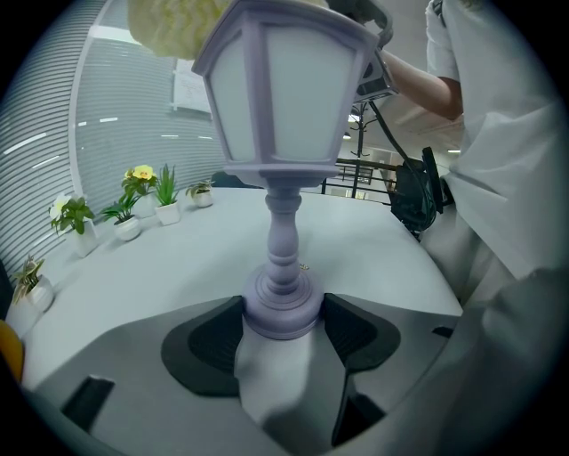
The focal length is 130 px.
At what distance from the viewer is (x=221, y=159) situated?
967 millimetres

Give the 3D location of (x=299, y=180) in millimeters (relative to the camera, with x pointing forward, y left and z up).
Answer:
(52, -6, 20)

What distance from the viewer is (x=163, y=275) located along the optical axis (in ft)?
0.423

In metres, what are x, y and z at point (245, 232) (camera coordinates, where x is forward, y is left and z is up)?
(0.233, 0.069, -0.006)

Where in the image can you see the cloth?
(178, 21)

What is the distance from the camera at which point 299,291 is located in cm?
8.6

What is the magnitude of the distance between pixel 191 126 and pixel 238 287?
1051mm

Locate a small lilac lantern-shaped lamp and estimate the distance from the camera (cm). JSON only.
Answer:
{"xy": [285, 134], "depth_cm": 4.3}

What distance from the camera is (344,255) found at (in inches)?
6.87

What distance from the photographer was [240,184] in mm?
896

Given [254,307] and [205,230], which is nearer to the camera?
[254,307]

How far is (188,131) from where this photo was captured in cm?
63.2

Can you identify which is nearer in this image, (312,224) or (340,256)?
(340,256)

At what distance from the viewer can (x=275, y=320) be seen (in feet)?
0.266

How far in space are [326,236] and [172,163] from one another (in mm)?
916

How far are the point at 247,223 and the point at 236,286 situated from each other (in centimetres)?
15.7

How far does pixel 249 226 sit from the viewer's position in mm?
251

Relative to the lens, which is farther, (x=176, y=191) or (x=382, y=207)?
(x=176, y=191)

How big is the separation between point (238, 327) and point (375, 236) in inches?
9.93
